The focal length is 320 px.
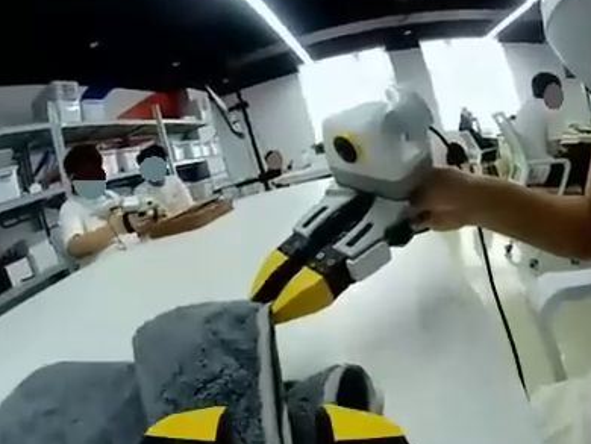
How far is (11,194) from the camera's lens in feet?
5.24

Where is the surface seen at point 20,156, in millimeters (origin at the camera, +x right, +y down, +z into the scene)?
(-2429, -709, 2070)

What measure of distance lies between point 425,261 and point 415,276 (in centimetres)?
4.7

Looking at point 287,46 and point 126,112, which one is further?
point 287,46

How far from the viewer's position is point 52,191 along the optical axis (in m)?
1.90

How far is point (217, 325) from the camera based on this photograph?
7.20 inches

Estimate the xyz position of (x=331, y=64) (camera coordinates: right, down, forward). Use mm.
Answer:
(599, -2546, 4717)

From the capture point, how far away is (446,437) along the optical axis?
0.444 feet

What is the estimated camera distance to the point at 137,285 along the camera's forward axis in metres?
0.59

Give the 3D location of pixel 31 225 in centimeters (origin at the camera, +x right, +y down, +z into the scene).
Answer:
(-236.8, -7.3, 218.7)

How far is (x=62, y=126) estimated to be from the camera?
201.2 cm

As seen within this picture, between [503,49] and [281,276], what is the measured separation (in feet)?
19.05

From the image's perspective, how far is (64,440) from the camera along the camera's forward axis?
0.16m

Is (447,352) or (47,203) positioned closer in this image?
(447,352)

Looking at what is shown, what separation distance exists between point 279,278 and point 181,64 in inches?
172.44

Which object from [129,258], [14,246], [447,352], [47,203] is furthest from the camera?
[47,203]

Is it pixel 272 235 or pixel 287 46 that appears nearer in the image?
pixel 272 235

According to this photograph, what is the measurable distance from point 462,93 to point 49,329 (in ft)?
17.86

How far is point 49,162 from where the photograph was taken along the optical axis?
2292mm

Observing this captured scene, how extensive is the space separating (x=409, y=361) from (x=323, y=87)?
512.8cm

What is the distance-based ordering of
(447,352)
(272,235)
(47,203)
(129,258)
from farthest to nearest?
(47,203) > (129,258) > (272,235) > (447,352)

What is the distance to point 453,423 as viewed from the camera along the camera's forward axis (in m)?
0.14

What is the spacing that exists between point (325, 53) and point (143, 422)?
5.36 meters
